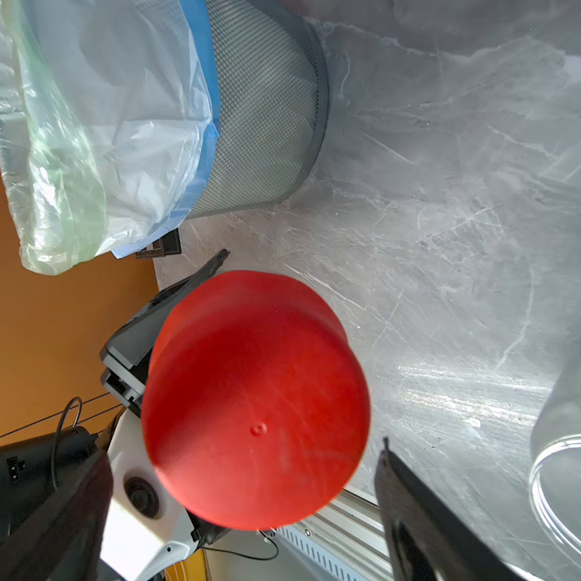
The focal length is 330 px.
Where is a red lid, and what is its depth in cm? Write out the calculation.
Position in the image: (254, 416)
Edges: (148, 379), (369, 425)
Apparent size = sqrt((369 - 148)**2 + (425 - 379)**2) = 226 px
Actual size ~ 6.2 cm
Distance = focal length * actual size / apparent size = 330 * 6.2 / 226 = 9.1 cm
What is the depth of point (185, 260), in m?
0.660
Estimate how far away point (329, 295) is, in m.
0.395
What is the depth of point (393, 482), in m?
0.085
